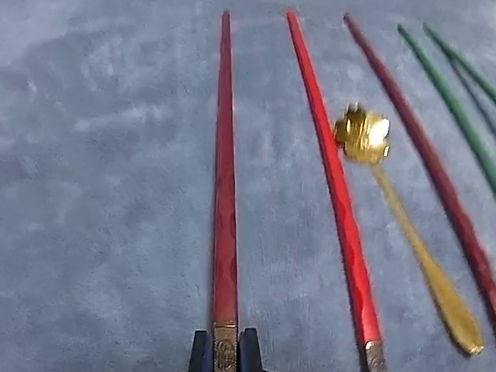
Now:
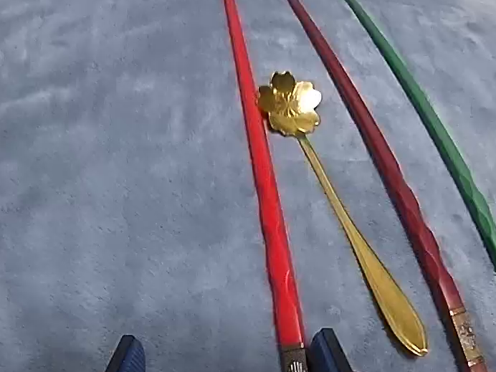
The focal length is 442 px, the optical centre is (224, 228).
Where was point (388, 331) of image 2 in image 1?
[449, 333]
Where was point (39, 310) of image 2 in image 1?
[152, 312]
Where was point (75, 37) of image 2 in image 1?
[159, 58]
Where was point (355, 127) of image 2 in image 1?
[419, 156]
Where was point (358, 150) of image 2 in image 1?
[422, 177]
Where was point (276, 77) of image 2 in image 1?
[350, 110]
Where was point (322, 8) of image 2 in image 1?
[382, 43]
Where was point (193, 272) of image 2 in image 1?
[291, 280]
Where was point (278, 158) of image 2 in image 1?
[356, 182]
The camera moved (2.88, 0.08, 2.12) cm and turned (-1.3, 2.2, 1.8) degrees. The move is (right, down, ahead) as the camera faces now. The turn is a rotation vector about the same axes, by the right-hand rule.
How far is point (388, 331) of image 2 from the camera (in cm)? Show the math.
Match in image 1: (449, 333)
Lens distortion: too large to triangulate
Depth by eye ≈ 13.3 cm
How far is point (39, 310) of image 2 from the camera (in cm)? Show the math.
Match in image 1: (152, 312)
Lens distortion: too large to triangulate
Depth by eye ≈ 13.1 cm
